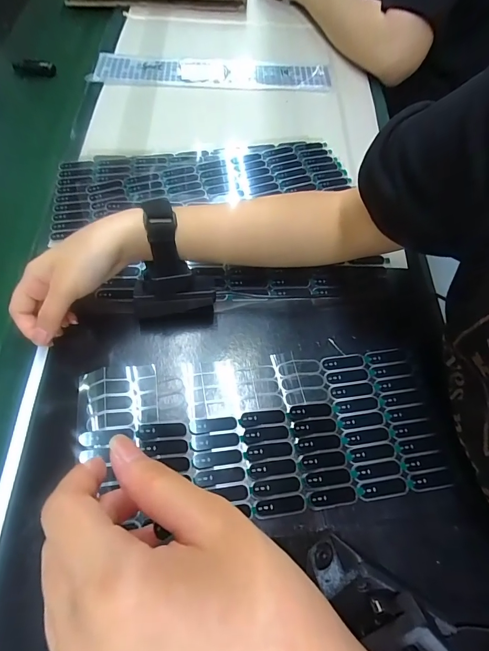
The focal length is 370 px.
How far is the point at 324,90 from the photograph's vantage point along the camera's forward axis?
1.756 feet

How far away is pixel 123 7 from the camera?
632 millimetres

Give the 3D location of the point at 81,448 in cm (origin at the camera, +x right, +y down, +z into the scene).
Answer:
(-11.9, 9.0, 26.4)

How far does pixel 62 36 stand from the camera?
637 mm

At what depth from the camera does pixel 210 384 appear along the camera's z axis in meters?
0.313

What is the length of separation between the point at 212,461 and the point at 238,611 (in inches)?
7.45

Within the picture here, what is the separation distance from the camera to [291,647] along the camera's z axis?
0.095m

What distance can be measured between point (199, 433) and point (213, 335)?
0.294ft

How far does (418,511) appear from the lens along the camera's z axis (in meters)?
0.279

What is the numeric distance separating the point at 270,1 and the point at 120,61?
301mm

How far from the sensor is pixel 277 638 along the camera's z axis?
0.314 ft

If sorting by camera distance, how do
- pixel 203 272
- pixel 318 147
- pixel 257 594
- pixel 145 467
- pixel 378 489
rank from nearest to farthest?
pixel 257 594
pixel 145 467
pixel 378 489
pixel 203 272
pixel 318 147

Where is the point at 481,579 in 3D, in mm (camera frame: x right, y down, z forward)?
(170, 183, 266)

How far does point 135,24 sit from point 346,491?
744 mm

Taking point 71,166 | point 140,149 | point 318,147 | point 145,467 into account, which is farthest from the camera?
point 140,149

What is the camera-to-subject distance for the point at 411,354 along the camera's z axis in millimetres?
343

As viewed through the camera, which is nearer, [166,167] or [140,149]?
[166,167]

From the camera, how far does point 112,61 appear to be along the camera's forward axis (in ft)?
1.719

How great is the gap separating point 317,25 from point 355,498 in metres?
0.683

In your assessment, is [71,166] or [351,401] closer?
[351,401]

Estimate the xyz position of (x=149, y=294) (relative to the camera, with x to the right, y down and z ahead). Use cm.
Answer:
(-8.0, -2.5, 31.1)

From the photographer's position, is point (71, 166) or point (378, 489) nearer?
point (378, 489)

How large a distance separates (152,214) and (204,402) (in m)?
0.157
